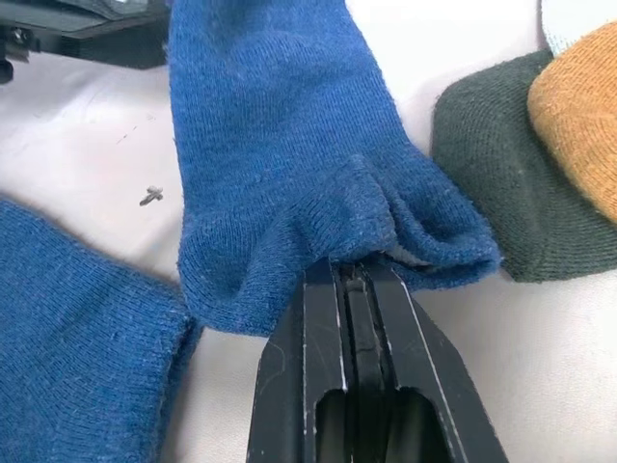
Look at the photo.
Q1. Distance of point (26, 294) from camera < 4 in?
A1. no

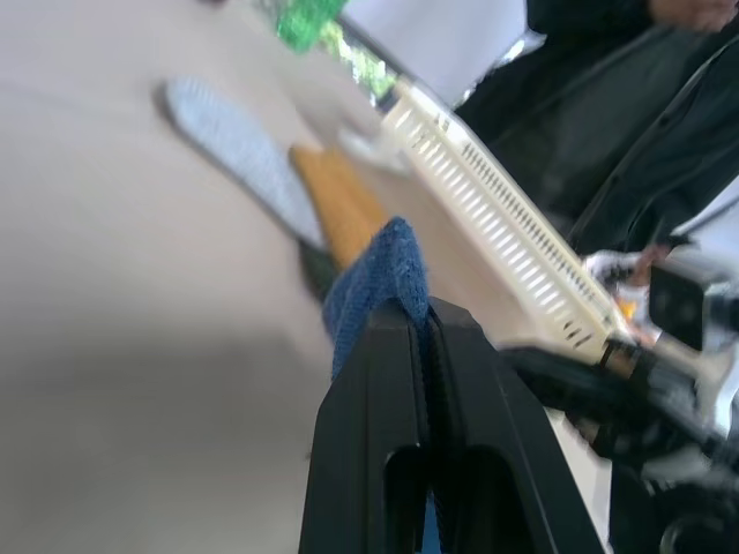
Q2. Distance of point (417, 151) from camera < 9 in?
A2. no

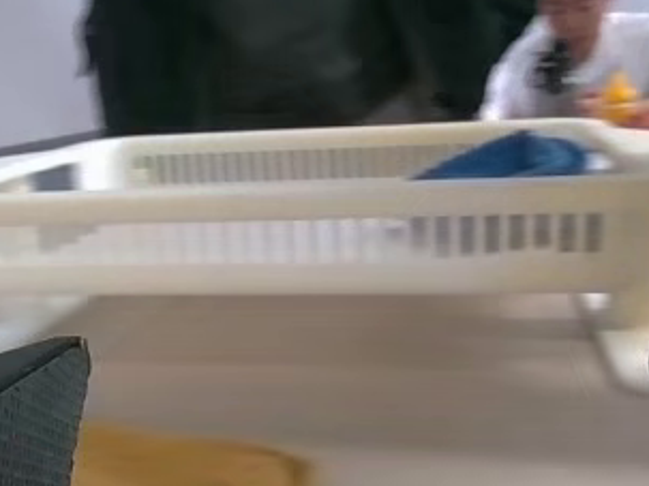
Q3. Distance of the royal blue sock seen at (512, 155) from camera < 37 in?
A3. yes

